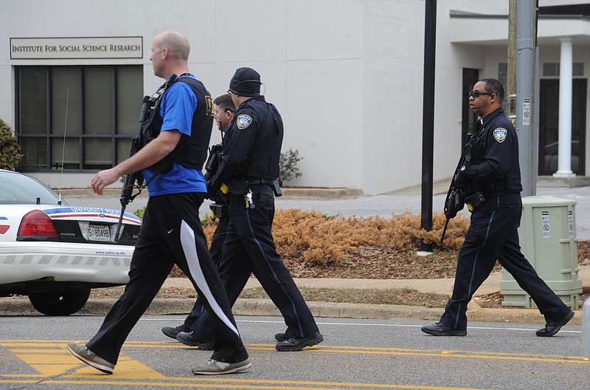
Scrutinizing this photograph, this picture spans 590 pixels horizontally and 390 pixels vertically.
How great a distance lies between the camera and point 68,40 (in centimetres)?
4809

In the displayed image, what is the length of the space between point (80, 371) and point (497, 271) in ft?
38.7

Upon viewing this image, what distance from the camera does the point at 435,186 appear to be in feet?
151

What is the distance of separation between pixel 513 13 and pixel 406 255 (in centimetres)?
414

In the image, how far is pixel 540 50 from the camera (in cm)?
4934

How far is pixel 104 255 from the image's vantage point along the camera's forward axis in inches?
641

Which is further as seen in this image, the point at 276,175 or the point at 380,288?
the point at 380,288

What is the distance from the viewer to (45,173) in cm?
4969

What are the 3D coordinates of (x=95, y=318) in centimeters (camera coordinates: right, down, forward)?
(-179, 111, 1697)

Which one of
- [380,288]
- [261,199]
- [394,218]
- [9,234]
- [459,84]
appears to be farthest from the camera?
[459,84]

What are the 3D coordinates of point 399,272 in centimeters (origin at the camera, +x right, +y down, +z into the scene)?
(125, 93, 2272)

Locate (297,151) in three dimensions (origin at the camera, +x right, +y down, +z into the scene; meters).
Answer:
(0.06, -1.04, 44.59)

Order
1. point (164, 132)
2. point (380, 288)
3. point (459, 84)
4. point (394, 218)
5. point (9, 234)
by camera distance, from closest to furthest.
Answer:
point (164, 132), point (9, 234), point (380, 288), point (394, 218), point (459, 84)

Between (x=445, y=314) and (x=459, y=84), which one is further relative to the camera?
(x=459, y=84)

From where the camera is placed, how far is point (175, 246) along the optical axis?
35.3 feet

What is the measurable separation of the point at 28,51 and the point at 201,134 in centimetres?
3849

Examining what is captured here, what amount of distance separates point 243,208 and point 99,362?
2.17 m

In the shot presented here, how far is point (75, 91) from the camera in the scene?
49.2 m

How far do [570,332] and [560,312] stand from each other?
1.07 m

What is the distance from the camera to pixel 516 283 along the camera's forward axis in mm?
17219

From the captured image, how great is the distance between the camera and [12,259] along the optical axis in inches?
610

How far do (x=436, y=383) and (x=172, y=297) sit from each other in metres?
8.49

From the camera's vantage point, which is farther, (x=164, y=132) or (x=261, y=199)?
(x=261, y=199)
